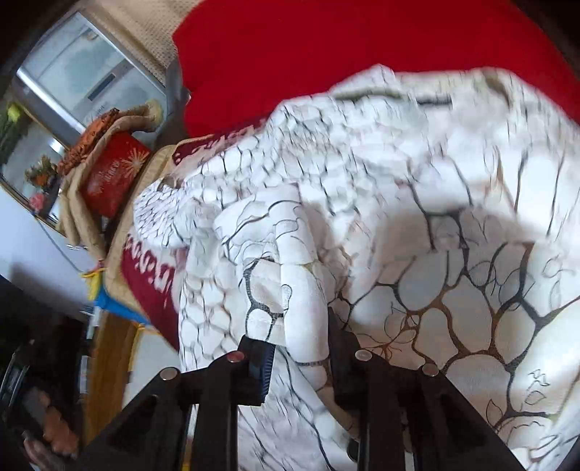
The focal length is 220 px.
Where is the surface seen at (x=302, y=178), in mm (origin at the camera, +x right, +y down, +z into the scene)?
(7, -62, 174)

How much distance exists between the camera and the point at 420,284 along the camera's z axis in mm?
105

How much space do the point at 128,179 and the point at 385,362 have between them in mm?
896

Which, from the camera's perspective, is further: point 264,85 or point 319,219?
point 264,85

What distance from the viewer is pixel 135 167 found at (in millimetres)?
621

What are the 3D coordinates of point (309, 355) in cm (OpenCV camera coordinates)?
(0.7, 4.2, 8.7)

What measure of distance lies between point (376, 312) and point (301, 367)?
5.1 centimetres

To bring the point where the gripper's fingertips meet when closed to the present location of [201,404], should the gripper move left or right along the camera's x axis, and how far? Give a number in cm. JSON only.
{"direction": "left", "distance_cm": 3.0}

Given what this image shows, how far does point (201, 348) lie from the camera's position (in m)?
0.151

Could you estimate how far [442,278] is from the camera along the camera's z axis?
99 mm

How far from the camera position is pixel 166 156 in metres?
0.609

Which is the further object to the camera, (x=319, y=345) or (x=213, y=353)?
(x=213, y=353)

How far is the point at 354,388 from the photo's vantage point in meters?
0.067

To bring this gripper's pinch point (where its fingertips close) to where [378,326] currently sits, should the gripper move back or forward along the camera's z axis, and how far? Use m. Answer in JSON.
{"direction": "back", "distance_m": 0.022}

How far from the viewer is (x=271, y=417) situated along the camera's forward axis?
10.5 centimetres

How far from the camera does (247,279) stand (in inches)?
4.57

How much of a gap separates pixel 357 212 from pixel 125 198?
83.9cm

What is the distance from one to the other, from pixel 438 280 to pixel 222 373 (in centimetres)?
11.1

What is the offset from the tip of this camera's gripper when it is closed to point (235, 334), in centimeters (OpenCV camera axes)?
(-4.1, 1.7, 1.1)

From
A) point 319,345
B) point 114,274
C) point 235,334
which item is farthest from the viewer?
point 114,274

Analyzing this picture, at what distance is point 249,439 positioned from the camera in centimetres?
10.3

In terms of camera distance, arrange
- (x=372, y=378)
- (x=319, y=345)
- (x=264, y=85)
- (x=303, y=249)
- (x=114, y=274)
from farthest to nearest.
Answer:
1. (x=114, y=274)
2. (x=264, y=85)
3. (x=303, y=249)
4. (x=319, y=345)
5. (x=372, y=378)

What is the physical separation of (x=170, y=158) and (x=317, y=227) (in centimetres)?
62.9

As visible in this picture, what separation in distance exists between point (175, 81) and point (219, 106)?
0.528m

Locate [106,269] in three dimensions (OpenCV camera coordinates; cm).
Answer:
(-60.5, 4.6, 52.4)

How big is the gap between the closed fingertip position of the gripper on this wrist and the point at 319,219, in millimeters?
67

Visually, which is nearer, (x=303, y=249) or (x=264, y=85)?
(x=303, y=249)
